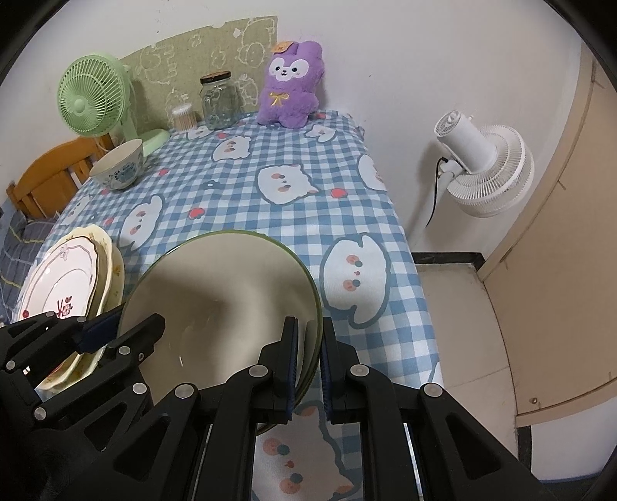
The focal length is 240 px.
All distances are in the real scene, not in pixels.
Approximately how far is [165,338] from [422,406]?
0.15 metres

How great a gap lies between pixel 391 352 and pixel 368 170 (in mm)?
273

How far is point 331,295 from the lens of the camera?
22.1 centimetres

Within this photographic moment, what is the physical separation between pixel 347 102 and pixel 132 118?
0.56 metres

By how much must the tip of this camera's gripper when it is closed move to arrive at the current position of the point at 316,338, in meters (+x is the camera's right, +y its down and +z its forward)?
(0.003, -0.003, -0.026)

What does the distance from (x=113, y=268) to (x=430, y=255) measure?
1.22m

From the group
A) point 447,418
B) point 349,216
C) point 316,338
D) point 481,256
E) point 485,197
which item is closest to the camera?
point 447,418

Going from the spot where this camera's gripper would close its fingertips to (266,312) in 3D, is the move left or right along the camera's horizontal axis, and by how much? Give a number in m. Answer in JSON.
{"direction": "left", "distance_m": 0.028}

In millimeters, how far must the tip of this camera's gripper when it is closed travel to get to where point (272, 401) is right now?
63

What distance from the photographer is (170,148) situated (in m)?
0.43

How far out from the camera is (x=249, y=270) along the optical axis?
155mm

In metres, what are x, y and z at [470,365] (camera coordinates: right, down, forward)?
(0.743, 0.457, 0.814)

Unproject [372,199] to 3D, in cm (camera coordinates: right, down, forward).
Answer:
(8.8, -8.8, 30.2)

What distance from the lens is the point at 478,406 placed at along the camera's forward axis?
2.275ft

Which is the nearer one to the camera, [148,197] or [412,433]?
[412,433]

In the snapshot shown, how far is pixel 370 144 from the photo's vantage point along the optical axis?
0.61m

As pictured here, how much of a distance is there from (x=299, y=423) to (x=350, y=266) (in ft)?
0.51

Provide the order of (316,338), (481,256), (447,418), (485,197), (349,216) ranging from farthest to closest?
(481,256) → (485,197) → (349,216) → (316,338) → (447,418)

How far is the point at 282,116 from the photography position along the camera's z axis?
434 mm

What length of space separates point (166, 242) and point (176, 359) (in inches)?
6.98

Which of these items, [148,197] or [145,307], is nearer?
[145,307]

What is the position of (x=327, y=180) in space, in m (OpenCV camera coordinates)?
(0.031, -0.123, 0.329)

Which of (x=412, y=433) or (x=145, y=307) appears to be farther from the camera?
(x=145, y=307)

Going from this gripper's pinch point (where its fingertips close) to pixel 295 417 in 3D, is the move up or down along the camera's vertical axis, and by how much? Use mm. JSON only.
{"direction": "down", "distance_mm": 81}

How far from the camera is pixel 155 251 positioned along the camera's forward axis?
0.832ft

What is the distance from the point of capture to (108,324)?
0.10m

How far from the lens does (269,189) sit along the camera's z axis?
317mm
